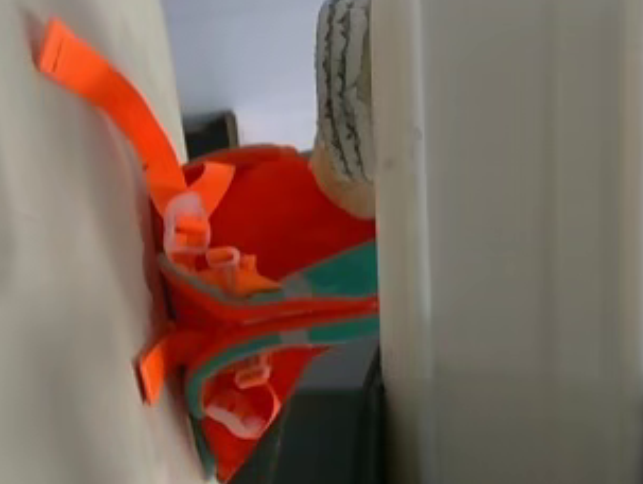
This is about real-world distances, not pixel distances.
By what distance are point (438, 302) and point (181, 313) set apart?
1.434 feet

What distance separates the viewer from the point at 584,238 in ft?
0.241

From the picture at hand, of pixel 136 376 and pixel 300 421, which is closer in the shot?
pixel 300 421

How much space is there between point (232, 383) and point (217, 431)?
3.4 centimetres

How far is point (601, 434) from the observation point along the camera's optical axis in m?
0.072

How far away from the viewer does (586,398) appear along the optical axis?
0.072 meters

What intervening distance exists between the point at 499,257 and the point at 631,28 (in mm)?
25

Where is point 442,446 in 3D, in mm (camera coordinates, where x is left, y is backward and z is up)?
(-11, -75, -19)

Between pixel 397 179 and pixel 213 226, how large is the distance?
459 mm

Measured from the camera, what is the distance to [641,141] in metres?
0.074

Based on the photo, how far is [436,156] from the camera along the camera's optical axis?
0.254ft

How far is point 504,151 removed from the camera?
0.250ft

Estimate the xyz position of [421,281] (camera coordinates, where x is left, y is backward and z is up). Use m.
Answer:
(-0.009, -0.076, -0.004)

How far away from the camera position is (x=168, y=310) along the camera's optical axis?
520 mm

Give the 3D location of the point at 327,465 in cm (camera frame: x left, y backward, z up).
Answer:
(0.0, -6.9, -1.9)

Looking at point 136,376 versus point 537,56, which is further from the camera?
point 136,376

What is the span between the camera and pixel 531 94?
7.6 centimetres

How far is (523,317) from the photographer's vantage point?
74mm

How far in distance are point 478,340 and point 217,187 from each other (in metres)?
0.470

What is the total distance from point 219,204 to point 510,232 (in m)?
0.469
